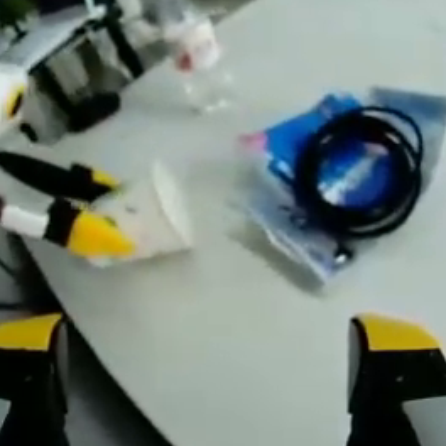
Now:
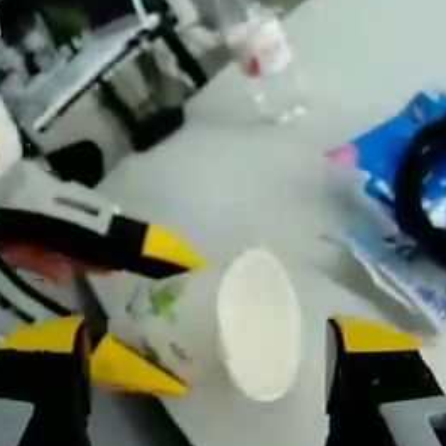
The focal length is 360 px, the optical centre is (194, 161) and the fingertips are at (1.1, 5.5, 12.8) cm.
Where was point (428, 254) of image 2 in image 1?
[319, 224]
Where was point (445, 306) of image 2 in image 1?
[331, 266]
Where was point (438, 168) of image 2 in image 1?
[335, 156]
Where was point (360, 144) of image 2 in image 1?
[271, 132]
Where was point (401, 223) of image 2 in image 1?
[297, 198]
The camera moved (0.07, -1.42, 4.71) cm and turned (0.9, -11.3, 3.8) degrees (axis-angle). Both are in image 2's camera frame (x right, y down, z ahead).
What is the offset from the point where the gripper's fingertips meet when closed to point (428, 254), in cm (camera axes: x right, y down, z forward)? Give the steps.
In image 1: (319, 224)
Lens distortion: too large to triangulate
Estimated depth ~ 16.9 cm
Right of the camera ~ 13.4 cm
Down from the camera ~ 5.3 cm
Offset = (right, down, depth) - fingertips = (13.4, 5.3, 16.9) - (1.1, 5.5, 12.8) = (12.3, -0.2, 4.1) cm
Between the fingers? no
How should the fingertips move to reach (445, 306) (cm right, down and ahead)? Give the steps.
In image 1: (331, 266)
Lens distortion: too large to triangulate
Estimated depth ~ 14.6 cm
Right of the camera ~ 13.4 cm
Down from the camera ~ 7.8 cm
Offset = (right, down, depth) - fingertips = (13.4, 7.8, 14.6) - (1.1, 5.5, 12.8) = (12.3, 2.3, 1.8) cm
Between the fingers? no
